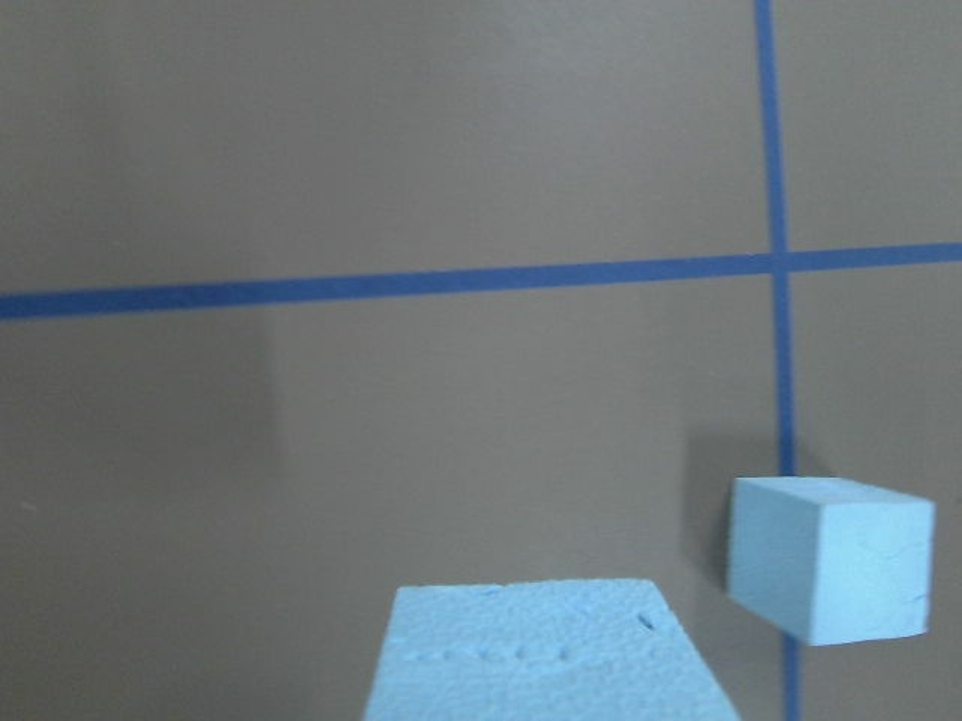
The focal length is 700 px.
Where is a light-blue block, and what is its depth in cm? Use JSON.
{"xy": [549, 649], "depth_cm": 11.6}
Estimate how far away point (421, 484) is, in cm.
30.1
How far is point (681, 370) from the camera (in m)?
0.332
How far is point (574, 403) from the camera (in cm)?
31.8
